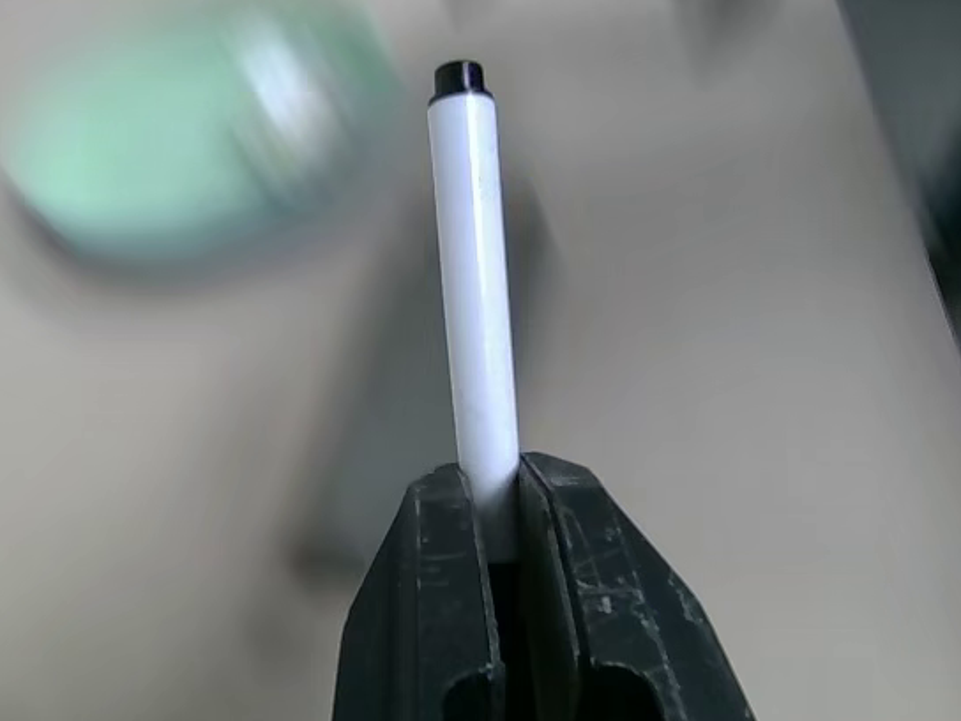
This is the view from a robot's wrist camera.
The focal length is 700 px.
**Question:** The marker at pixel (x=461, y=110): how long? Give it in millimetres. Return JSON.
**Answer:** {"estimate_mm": 67}

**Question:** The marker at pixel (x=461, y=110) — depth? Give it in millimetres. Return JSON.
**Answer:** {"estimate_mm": 92}

